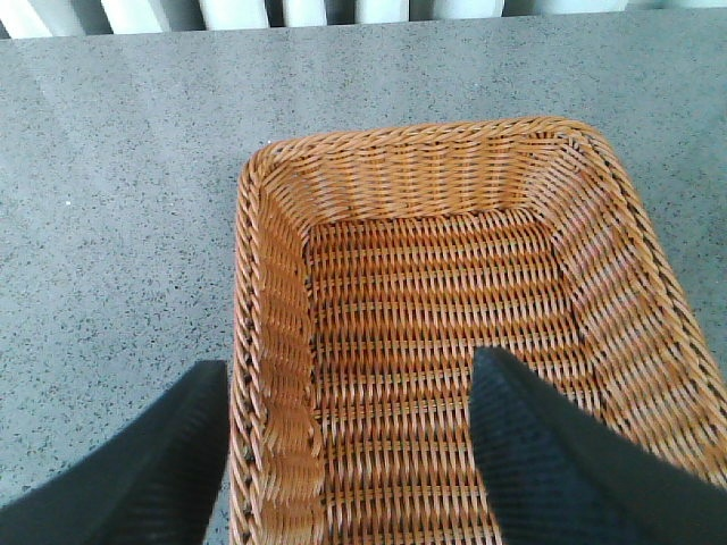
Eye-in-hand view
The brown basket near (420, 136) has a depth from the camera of 37.5 cm.
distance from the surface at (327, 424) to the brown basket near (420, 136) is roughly 19.4 cm
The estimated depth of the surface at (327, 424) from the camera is 32.7 cm.
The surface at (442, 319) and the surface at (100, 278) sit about 23.8 cm from each other.
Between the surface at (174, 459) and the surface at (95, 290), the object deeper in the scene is the surface at (95, 290).
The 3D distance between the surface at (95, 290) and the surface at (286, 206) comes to 14.4 cm.
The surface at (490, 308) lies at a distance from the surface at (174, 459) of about 30.4 cm.
